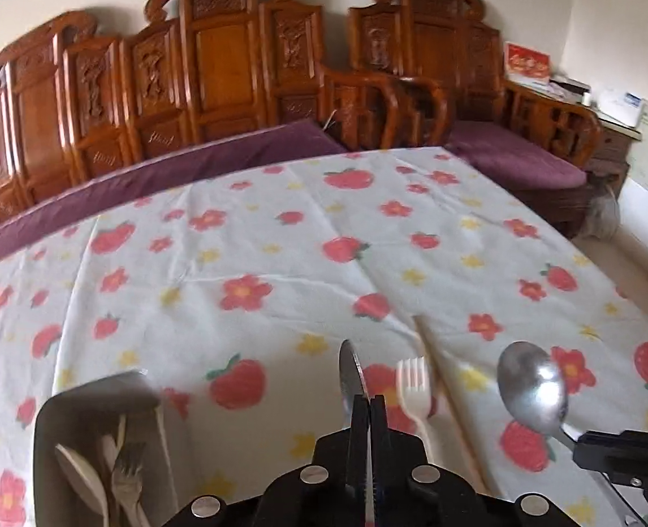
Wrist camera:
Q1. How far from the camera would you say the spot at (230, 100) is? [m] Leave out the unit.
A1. 1.082

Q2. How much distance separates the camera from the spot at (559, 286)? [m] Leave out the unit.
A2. 0.349

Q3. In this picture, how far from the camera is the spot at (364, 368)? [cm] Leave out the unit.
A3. 27.6

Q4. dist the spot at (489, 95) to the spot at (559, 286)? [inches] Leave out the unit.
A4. 51.9

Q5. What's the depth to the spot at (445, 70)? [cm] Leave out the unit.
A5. 122.1

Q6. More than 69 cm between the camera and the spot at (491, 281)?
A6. No.

